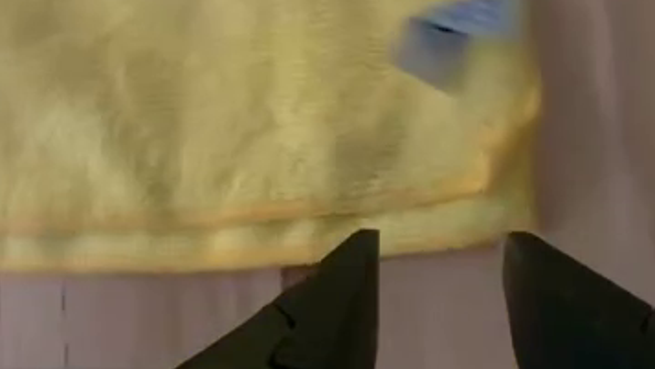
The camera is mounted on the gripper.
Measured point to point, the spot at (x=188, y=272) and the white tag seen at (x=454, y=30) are 9.7 cm apart.
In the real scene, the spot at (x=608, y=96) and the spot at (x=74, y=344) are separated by 16.0 cm, point to point.
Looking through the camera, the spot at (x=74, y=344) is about 17.5 cm away.
